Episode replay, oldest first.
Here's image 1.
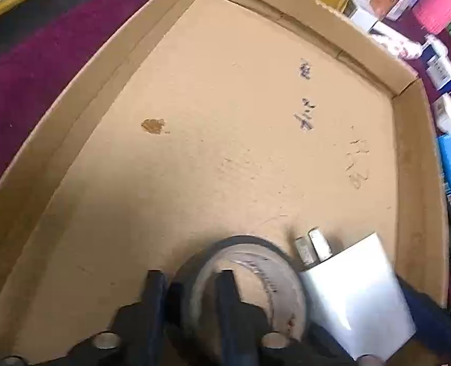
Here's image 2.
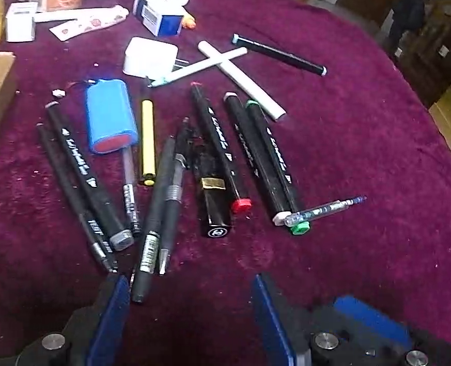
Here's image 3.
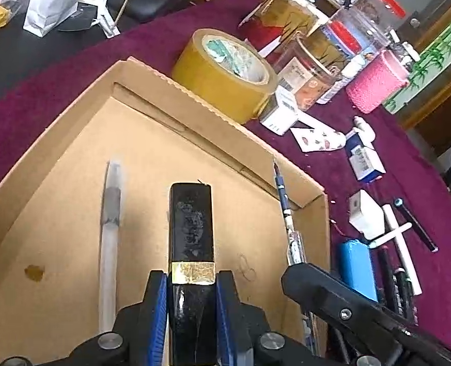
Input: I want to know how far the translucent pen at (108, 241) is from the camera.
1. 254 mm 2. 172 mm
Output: 2
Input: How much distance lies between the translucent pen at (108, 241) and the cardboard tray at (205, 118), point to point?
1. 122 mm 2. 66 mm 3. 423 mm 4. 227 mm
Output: 1
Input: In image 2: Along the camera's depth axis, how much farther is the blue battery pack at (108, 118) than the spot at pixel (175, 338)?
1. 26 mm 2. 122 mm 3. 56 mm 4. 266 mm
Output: 3
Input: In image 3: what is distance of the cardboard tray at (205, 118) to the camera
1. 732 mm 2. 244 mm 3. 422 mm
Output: 2
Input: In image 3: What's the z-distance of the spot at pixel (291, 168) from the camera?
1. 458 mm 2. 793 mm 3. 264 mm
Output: 3
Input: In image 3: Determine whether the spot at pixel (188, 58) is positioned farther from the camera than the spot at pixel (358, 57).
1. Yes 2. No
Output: 2
